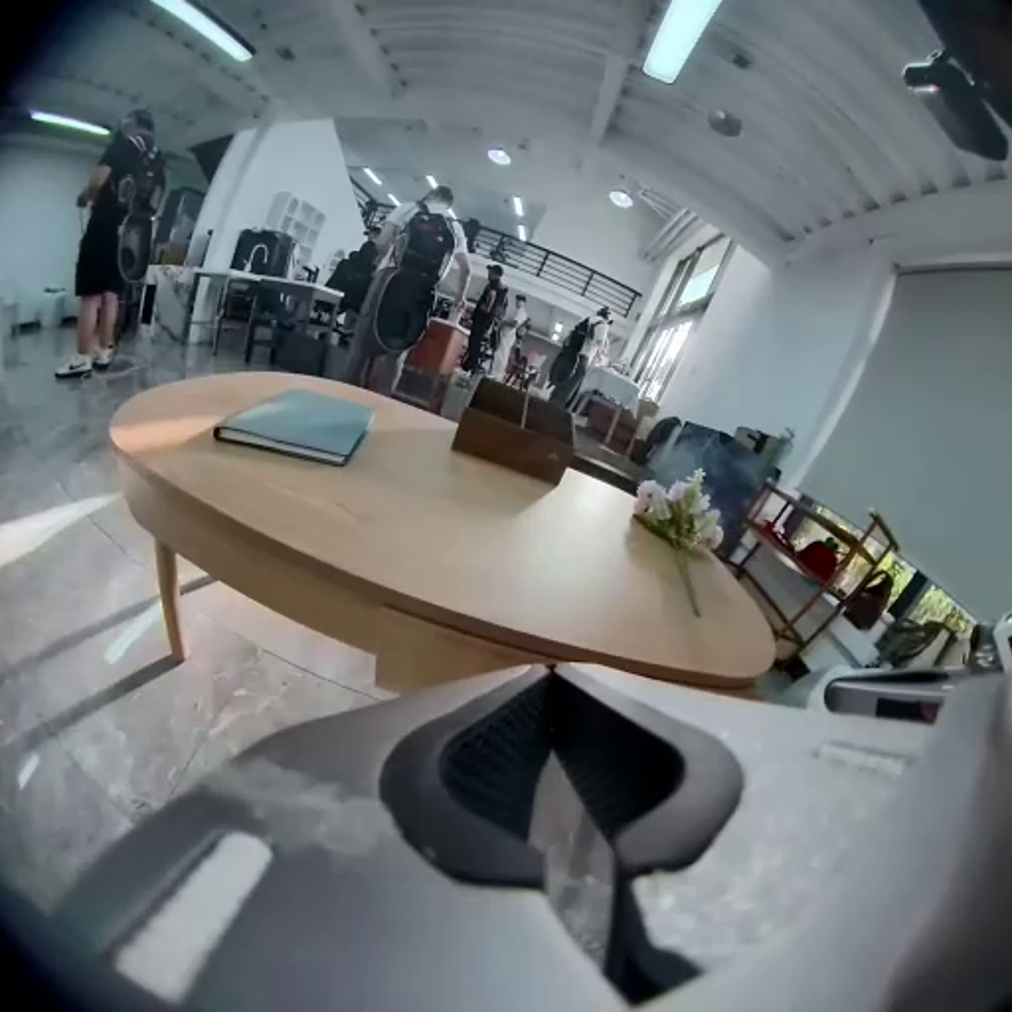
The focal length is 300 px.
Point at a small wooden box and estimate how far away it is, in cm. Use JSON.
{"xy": [536, 447], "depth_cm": 46.8}
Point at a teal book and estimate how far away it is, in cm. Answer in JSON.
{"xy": [299, 423], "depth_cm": 28.7}
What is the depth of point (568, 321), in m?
4.84
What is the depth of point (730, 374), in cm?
223.4
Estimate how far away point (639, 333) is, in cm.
467.5
